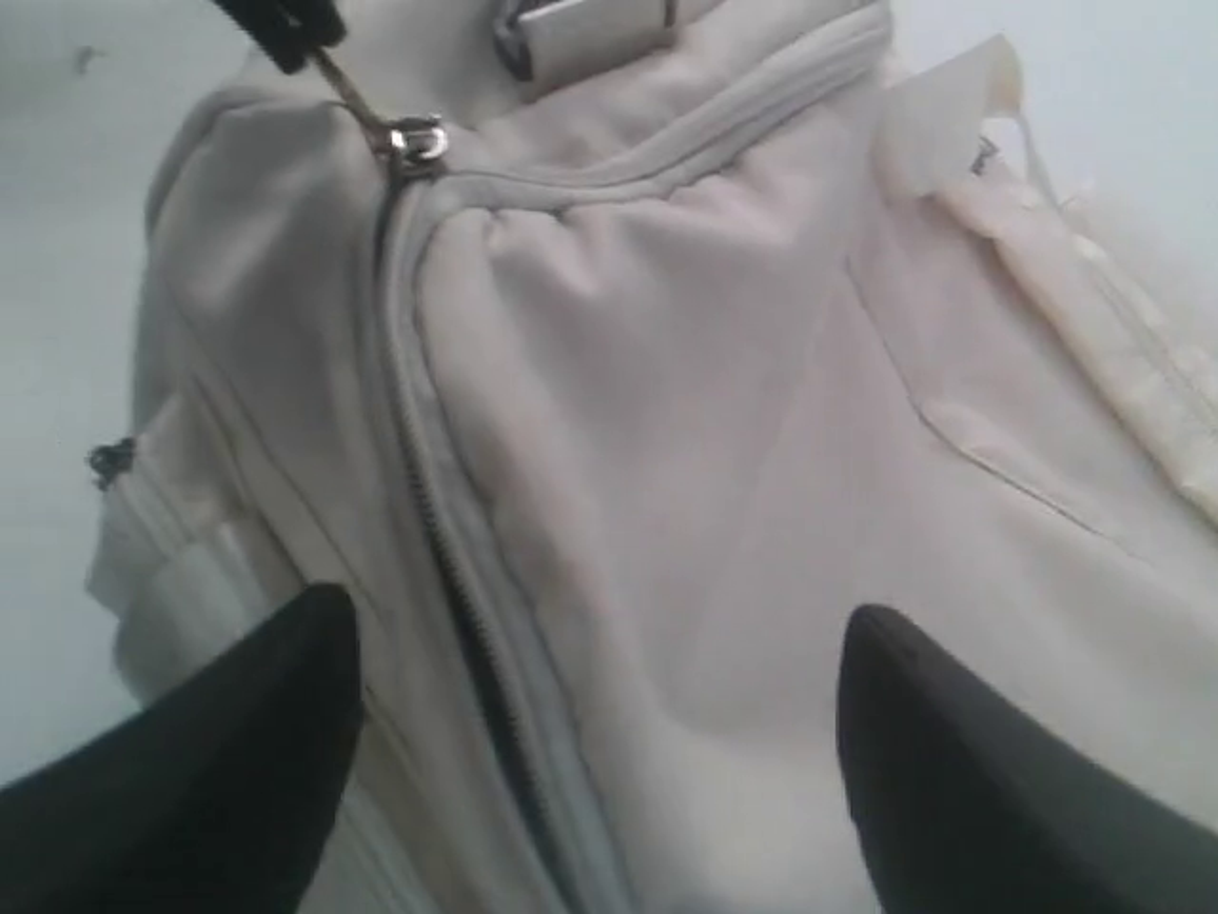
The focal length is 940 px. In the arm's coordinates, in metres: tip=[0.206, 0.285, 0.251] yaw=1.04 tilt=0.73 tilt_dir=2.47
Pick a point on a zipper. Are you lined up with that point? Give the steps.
Zipper: pixel (459, 610)
Going straight down, the gripper lands at: (559, 698)
Gap right in the picture ~ -0.019 m
Gap up in the picture ~ 0.014 m
Picture right, in the arm's axes = (cos(yaw), sin(yaw)) = (cos(1.04), sin(1.04)) = (0.506, 0.862)
Picture up, in the arm's axes = (-sin(yaw), cos(yaw)) = (-0.862, 0.506)
Move = gap right * picture right + gap up * picture up = -0.019 * (0.506, 0.862) + 0.014 * (-0.862, 0.506) = (-0.022, -0.009) m
Goal = tip + move = (0.206, 0.285) + (-0.022, -0.009) = (0.184, 0.276) m
Length of the move = sqrt((-0.022)**2 + (-0.009)**2) = 0.024 m
Lined up (within 0.02 m)? 0.024 >= 0.02, so no
